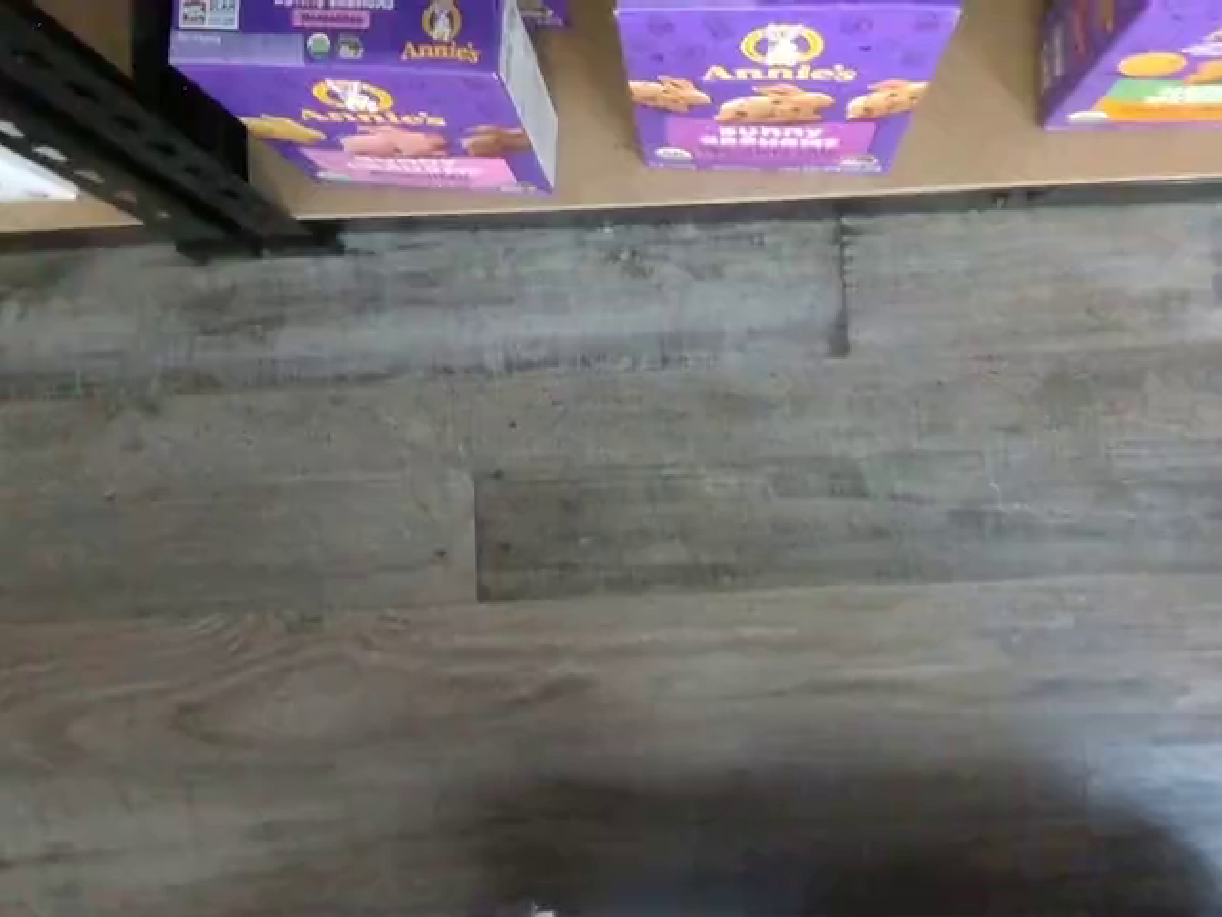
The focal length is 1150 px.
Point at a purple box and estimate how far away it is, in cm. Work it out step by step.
Position in the image: (739, 85)
Endpoints: (631, 86), (927, 86)
Apparent span = 927 - 631 = 296 px
True span: about 13.6 cm
Distance = focal length * true span / apparent span = 1150 * 13.6 / 296 = 52.8 cm
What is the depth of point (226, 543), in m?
0.74
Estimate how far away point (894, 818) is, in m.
0.70
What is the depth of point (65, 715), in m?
0.74
